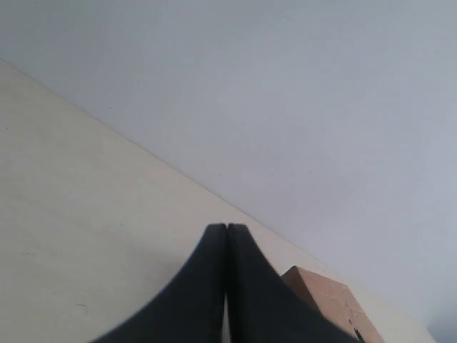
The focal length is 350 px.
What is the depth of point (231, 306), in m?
0.100
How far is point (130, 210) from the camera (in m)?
0.510
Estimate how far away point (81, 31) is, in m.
0.590
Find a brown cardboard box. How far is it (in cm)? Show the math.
Pixel: (324, 294)
Edges: (290, 268), (377, 331)
Span in pixels = √((377 − 290)² + (331 − 268)²) = 107 px
Physical span ≈ 15.2 cm
Depth = focal length × physical span / span in pixels = 350 × 15.2 / 107 = 49.7 cm
